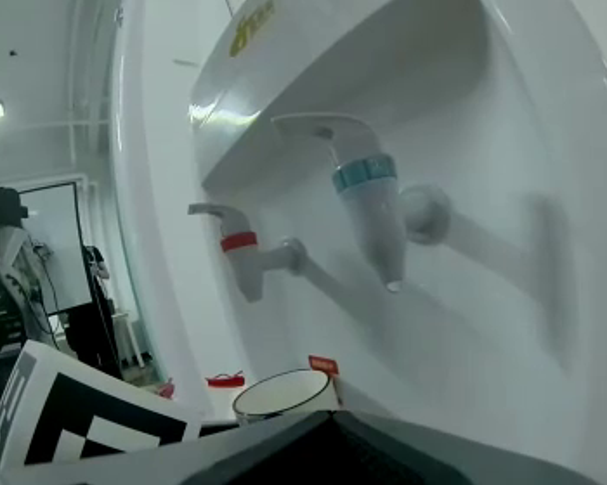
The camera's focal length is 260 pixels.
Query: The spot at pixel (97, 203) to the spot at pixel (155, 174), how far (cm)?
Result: 404.7
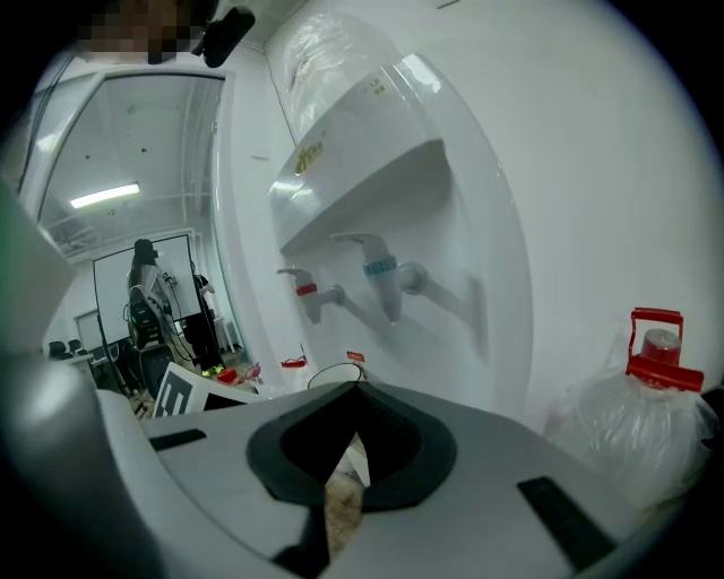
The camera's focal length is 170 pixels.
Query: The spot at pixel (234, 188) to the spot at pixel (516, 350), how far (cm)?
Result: 93.0
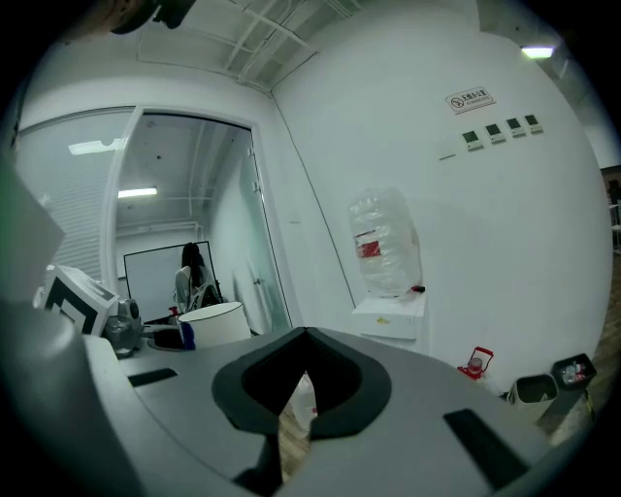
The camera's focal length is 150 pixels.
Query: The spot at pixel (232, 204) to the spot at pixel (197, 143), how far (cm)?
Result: 130.2
